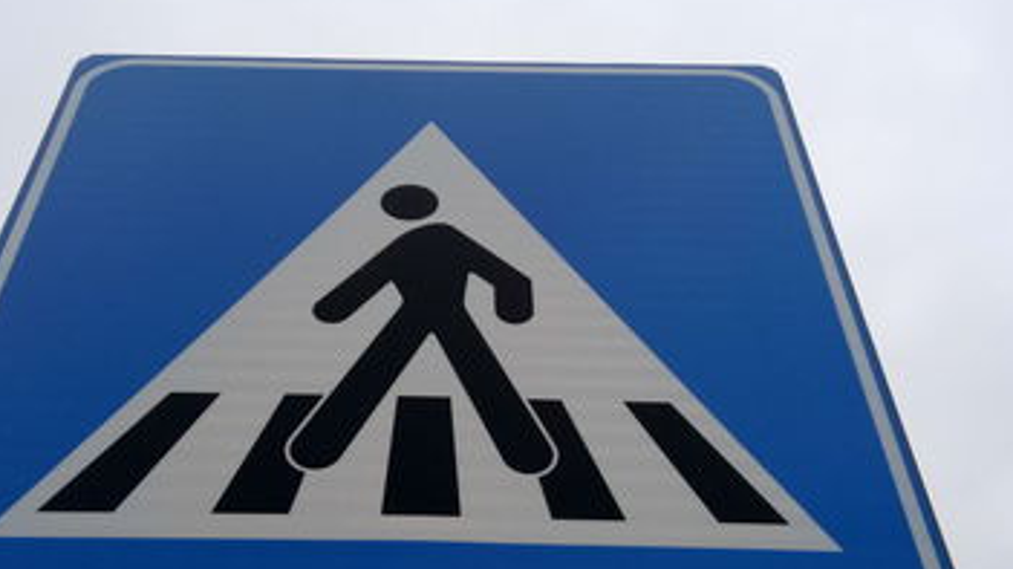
How far apart are the black stripe at <131, 454> and the blue road sign at <414, 414> in real space, point to point? Round it. -> 17 cm
How far apart are the white triangle at <356, 483> and the spot at pixel <829, 454> in real space, point to point? Round it. -> 29 cm
How far apart are the spot at pixel <226, 489> and the spot at pixel <613, 440> in real space, point to point? Round it. -> 23 cm
What's the camera depth reading for the blue road sign at <414, 414>? Round it. -> 66 cm
Say whether the white triangle at <356, 483> is located less than 130 cm from the camera that shot this. True or false? -> True
In this picture, how far from the camera is the black stripe at <131, 454>? Round it. -> 64 cm
Quick one: depth of the spot at pixel <226, 489>? Round it. -> 63 cm
